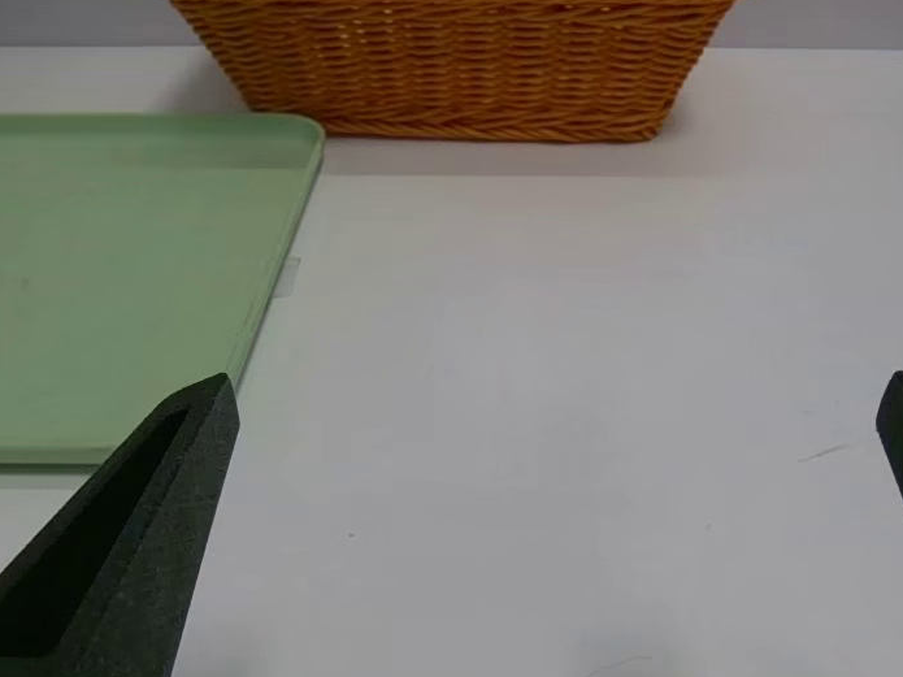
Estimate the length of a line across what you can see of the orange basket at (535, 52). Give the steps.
True size ≈ 24.1 cm
Edges: (211, 52), (700, 52)
Apparent size = 700 - 211 = 489 px
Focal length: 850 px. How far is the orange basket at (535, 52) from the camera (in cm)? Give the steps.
Distance from the camera = focal length × true size / apparent size = 850 × 24.1 / 489 = 41.9 cm
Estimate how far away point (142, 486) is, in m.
0.095
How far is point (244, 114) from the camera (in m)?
0.449
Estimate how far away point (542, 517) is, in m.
0.249
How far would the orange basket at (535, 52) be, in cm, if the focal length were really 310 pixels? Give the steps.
Distance from the camera = focal length × true size / apparent size = 310 × 24.1 / 489 = 15.3 cm
